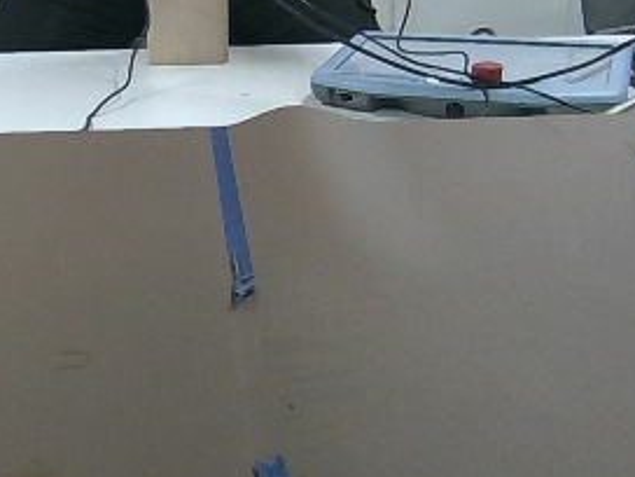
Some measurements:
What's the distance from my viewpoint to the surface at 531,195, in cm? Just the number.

56.7

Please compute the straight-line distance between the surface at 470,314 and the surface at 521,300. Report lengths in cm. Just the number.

2.7

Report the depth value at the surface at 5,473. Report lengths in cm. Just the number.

33.0

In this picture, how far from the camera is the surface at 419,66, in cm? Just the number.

109.4

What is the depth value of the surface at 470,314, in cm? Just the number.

44.0

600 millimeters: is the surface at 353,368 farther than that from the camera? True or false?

false

